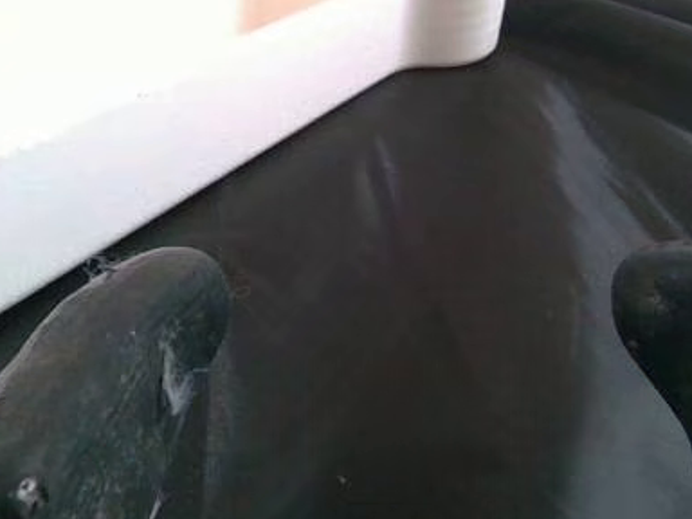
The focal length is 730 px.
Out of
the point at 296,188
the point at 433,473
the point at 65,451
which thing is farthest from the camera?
the point at 296,188

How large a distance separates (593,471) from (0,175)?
0.128m

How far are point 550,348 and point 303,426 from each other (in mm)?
58

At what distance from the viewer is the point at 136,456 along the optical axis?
71mm

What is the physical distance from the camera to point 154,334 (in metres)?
0.076

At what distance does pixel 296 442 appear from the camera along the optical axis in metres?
0.142

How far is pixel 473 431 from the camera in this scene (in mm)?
144

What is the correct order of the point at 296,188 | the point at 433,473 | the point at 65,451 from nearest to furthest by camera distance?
the point at 65,451 < the point at 433,473 < the point at 296,188

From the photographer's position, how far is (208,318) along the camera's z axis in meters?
0.090

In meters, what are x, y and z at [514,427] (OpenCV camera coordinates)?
(0.033, 0.033, 0.145)

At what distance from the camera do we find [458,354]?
0.529 feet

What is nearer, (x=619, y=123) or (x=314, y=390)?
(x=314, y=390)

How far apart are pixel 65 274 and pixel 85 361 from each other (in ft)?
0.343

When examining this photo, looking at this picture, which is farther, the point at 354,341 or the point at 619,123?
the point at 619,123

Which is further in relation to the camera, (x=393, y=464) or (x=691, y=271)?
(x=393, y=464)

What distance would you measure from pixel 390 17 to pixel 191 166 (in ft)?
0.322

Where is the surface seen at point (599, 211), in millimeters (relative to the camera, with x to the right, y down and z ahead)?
(73, -14, 209)

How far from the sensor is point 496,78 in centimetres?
28.1

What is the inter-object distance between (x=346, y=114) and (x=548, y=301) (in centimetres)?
10.6

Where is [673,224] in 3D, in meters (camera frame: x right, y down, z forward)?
(0.093, -0.010, 0.204)

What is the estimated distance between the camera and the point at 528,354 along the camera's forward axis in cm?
16.1

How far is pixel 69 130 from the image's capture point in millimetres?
157

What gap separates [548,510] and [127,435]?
0.285 feet
